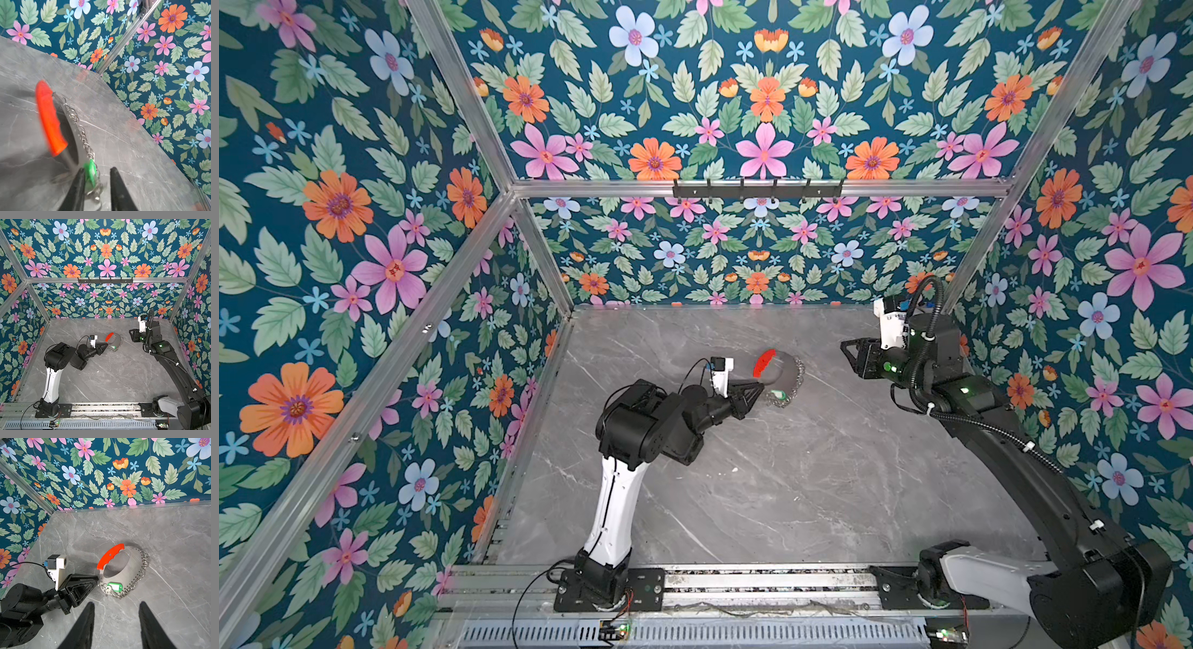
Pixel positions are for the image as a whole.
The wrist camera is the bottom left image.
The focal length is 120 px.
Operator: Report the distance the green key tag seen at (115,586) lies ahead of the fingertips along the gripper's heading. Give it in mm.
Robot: 218 millimetres
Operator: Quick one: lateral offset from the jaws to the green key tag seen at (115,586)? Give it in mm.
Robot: right: 3 millimetres
